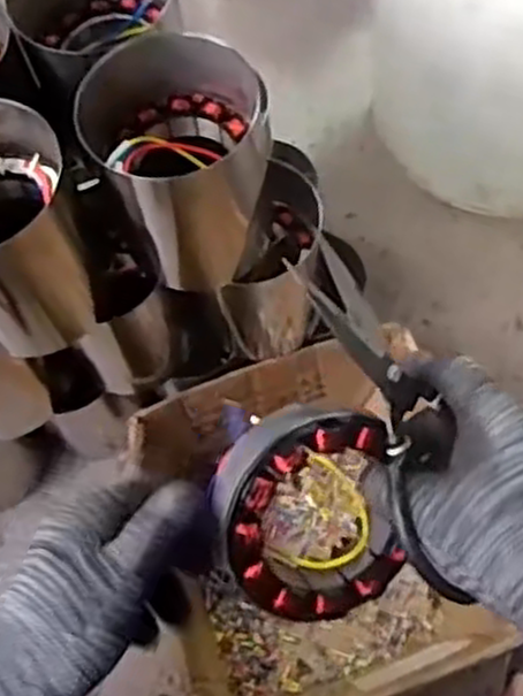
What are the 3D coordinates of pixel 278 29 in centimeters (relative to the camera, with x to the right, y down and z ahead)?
(2.4, -45.0, 118.4)

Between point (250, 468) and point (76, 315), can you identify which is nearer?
point (250, 468)

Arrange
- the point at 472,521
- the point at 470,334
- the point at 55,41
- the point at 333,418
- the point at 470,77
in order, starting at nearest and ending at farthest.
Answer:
the point at 472,521, the point at 333,418, the point at 55,41, the point at 470,77, the point at 470,334

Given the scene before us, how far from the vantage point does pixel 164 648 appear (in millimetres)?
908

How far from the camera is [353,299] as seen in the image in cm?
45.2

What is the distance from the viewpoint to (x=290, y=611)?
48.4cm

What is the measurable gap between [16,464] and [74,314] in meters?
0.285

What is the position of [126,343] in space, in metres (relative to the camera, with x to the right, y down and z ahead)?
(-0.125, -0.007, 0.818)

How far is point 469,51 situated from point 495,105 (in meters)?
0.075

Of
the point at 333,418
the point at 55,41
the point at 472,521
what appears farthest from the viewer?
the point at 55,41

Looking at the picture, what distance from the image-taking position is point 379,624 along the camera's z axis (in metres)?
0.875

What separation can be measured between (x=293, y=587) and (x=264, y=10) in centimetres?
93.2

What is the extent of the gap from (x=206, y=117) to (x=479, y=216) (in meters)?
0.510

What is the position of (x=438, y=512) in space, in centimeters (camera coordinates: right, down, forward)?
(8.6, 7.8, 43.3)

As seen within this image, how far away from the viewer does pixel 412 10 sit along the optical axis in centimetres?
78.4

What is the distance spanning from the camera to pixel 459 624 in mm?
866

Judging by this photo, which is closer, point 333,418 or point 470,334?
point 333,418

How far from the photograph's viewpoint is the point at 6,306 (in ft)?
2.094

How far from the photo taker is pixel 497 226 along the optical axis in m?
1.037

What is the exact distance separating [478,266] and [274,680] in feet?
1.612

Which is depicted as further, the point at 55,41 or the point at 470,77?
the point at 470,77

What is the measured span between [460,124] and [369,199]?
218 mm

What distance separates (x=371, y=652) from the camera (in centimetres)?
86.7
